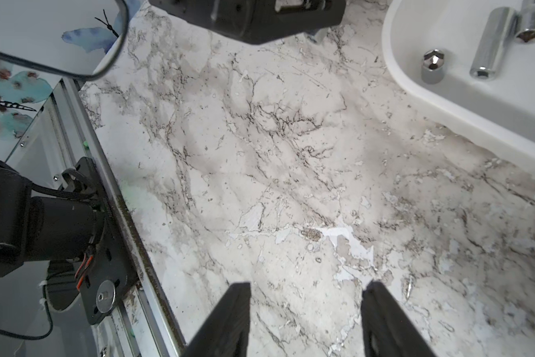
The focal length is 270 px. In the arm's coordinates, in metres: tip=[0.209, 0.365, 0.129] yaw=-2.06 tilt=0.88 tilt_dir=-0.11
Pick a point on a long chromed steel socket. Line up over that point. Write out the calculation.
Long chromed steel socket: at (501, 23)
Going straight down, the gripper lands at: (365, 273)
Error right in the image: about 0.111 m
Error up in the image: about 0.158 m
Image right, in the arm's axes = (cos(yaw), sin(yaw)) = (cos(-2.06), sin(-2.06)) = (-0.470, -0.883)
Image up, in the arm's axes = (-sin(yaw), cos(yaw)) = (0.883, -0.470)
Move = error right * image right + error up * image up = 0.111 * (-0.470, -0.883) + 0.158 * (0.883, -0.470) = (0.087, -0.172) m
Goal = tip + move = (0.209, 0.365) + (0.087, -0.172) = (0.296, 0.193) m
Length of the move = sqrt(0.087^2 + (-0.172)^2) = 0.193 m
Lined up to begin with (within 0.02 m)? 0.193 >= 0.02, so no
